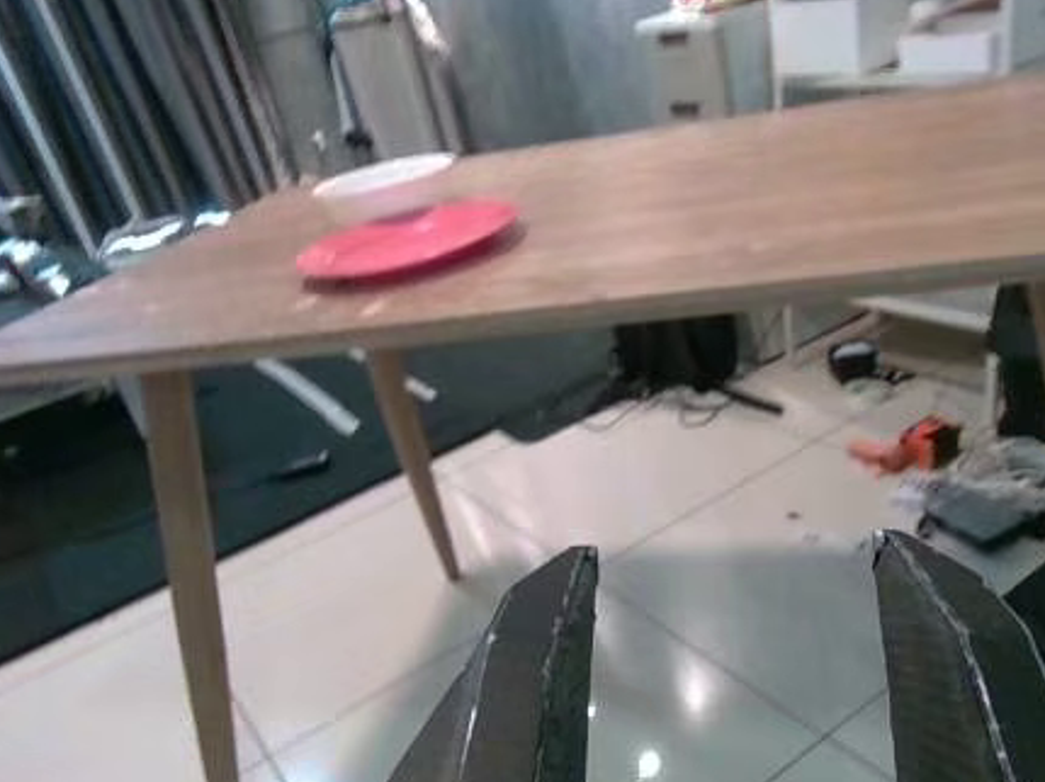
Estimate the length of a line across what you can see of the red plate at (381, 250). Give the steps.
Actual span: about 18.7 cm
Edges: (304, 271), (515, 216)
Apparent span = sqrt((515 - 304)^2 + (271 - 216)^2) = 218 px
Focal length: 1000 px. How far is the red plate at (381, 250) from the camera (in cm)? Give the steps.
Depth = focal length * actual span / apparent span = 1000 * 18.7 / 218 = 85.8 cm
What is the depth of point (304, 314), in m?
0.785
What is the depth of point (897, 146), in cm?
87.2
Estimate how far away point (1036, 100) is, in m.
0.958
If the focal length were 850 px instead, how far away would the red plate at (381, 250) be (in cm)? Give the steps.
Depth = focal length * actual span / apparent span = 850 * 18.7 / 218 = 72.9 cm
